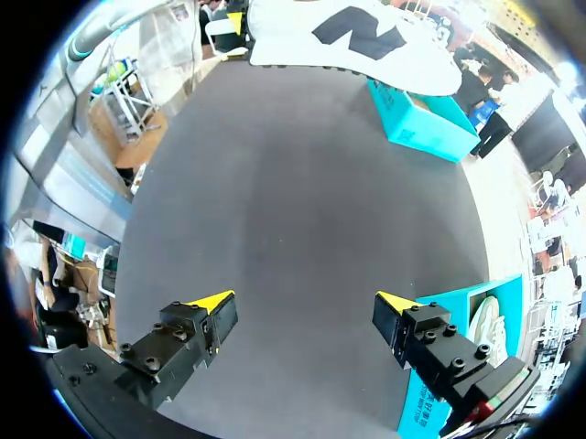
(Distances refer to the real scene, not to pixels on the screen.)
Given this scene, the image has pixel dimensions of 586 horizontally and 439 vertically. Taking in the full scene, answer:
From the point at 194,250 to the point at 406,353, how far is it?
35.2cm

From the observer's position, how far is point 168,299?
271 millimetres

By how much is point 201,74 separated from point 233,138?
801mm

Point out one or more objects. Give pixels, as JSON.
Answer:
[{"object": "shoe", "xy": [357, 41]}]

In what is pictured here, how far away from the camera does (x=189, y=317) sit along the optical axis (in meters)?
0.06

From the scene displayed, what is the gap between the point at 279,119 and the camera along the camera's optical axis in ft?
1.47

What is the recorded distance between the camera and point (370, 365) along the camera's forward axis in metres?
0.27

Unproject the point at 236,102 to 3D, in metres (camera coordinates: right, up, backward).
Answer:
(-0.205, 0.362, -0.463)

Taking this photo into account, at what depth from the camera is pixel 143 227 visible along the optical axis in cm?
30.8

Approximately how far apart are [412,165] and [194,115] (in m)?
0.64

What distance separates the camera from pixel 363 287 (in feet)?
1.07

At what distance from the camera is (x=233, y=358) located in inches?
10.07

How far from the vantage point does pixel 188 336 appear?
0.186 ft

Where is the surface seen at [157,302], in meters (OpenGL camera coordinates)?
(-0.281, -0.147, -0.265)

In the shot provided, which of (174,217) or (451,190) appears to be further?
(451,190)

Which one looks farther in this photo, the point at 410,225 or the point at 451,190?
the point at 451,190

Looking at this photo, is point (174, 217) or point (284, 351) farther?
point (174, 217)

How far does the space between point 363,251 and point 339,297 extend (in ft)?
0.32
